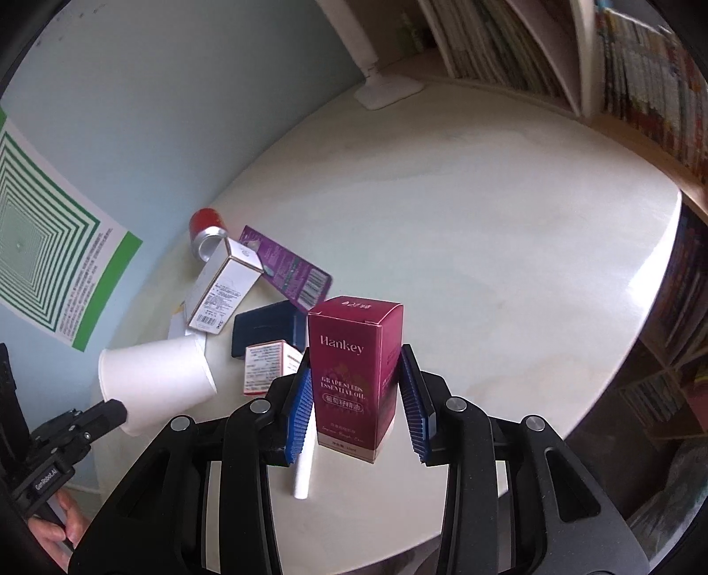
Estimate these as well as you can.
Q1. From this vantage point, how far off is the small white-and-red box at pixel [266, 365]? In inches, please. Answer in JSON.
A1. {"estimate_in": 8.1}

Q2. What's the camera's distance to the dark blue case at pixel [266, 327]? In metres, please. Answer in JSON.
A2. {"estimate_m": 0.251}

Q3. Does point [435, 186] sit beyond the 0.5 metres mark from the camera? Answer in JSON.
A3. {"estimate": false}

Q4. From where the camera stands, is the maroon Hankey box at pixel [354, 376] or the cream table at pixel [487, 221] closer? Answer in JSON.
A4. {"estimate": "maroon Hankey box"}

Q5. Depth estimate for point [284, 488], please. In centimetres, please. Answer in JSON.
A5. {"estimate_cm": 18.6}

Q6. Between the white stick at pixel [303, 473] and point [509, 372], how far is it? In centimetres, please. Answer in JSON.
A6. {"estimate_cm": 18.0}

